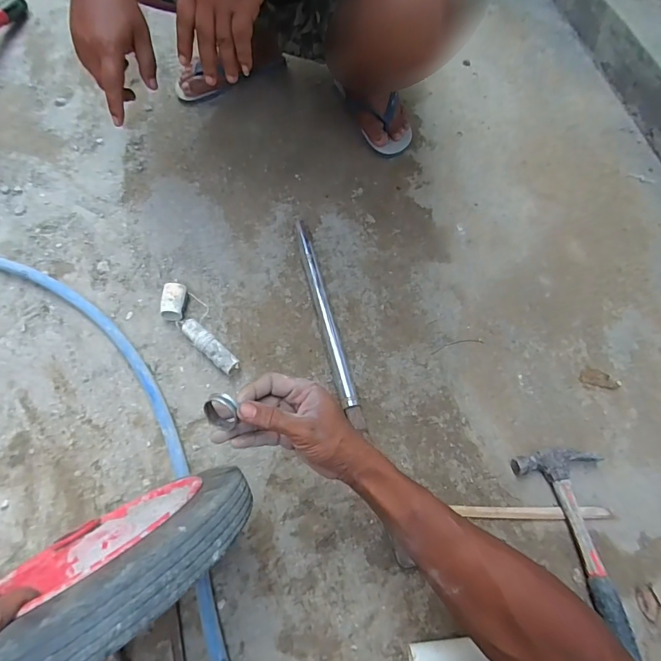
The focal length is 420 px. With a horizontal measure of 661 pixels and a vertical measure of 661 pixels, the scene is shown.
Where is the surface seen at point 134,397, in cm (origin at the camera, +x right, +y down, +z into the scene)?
(-27.9, 9.5, 59.9)

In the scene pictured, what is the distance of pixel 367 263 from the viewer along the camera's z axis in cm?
70.6

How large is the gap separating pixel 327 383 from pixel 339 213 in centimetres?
31.9

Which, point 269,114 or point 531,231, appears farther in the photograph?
point 269,114

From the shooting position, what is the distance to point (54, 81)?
2.852 ft

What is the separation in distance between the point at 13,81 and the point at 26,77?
26 millimetres

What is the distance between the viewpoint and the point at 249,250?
0.711m

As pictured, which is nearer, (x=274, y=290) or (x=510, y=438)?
(x=510, y=438)

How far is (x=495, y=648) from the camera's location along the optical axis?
13.37 inches

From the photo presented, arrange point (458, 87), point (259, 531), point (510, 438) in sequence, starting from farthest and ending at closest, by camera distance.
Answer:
point (458, 87) > point (510, 438) > point (259, 531)

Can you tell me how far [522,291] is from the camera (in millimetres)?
685

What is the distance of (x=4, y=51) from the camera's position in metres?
0.900

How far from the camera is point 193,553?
0.305 meters

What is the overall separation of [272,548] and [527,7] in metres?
1.282

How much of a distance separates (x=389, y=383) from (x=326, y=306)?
0.149 metres

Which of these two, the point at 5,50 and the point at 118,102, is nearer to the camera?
the point at 118,102

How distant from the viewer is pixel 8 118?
0.826 m

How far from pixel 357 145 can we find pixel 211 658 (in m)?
0.818

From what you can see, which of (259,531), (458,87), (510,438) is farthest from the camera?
(458,87)

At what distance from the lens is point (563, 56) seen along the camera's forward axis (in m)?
0.957

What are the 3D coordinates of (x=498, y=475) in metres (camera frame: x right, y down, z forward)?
(0.223, 0.193, 0.561)

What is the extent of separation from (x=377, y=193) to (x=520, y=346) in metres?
0.366

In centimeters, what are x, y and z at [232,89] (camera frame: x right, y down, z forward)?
(-20.3, -50.1, 87.6)
